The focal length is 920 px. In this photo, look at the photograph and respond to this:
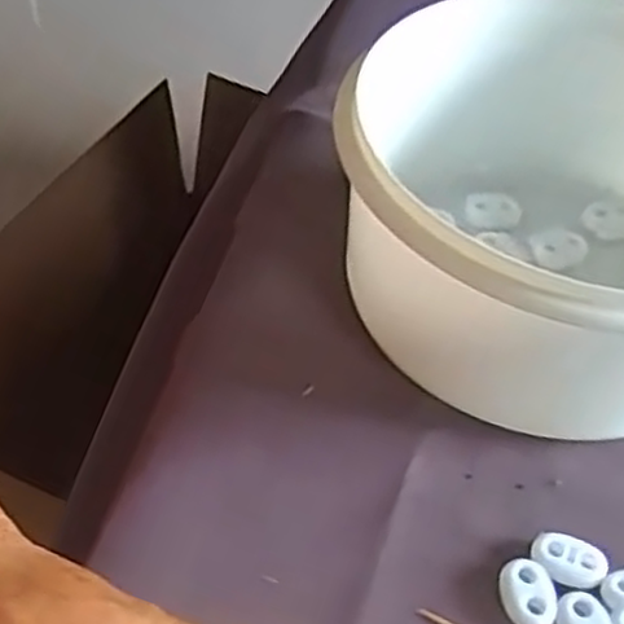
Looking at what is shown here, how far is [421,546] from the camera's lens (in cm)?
27.5

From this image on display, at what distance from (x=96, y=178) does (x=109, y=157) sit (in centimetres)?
2.0

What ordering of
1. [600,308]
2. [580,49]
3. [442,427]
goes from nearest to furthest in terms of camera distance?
[600,308]
[442,427]
[580,49]

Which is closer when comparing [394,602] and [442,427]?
[394,602]

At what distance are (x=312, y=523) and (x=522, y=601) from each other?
0.218 feet

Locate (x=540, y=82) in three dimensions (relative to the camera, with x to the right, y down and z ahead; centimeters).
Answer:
(8.7, -8.5, 37.0)

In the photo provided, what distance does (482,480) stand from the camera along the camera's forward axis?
295 millimetres

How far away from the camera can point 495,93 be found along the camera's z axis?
1.233ft

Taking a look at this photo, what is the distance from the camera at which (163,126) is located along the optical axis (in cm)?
80.4

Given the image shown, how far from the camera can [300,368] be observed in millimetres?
322

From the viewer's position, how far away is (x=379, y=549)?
273 millimetres

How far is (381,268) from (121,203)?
1.694 ft

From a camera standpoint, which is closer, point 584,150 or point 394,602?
point 394,602

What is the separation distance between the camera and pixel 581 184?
38.5 centimetres

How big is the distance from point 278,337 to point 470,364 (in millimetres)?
73

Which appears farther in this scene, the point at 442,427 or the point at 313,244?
the point at 313,244

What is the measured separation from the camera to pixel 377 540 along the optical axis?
27.6cm

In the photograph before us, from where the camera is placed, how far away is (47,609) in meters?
0.170

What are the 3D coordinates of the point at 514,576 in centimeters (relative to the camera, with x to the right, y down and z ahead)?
(6.1, 7.9, 26.6)

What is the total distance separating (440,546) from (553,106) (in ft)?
0.612

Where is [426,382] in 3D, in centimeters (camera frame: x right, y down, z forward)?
(3.9, 2.5, 31.5)

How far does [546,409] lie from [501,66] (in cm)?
14.4

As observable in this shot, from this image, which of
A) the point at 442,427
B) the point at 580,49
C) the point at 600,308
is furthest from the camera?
the point at 580,49
